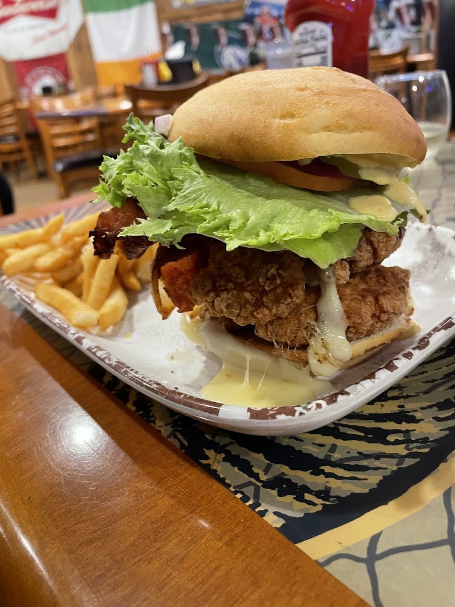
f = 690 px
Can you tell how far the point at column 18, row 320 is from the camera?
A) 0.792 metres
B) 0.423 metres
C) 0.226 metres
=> B
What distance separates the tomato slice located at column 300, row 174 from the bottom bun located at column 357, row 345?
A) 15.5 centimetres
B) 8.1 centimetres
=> B
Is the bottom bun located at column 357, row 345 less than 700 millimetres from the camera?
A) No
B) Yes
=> B
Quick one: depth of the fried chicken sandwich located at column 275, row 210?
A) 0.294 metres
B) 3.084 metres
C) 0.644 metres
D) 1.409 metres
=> A
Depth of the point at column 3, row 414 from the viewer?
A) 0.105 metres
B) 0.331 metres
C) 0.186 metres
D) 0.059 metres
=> B
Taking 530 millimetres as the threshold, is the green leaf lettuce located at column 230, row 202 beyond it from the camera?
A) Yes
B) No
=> B
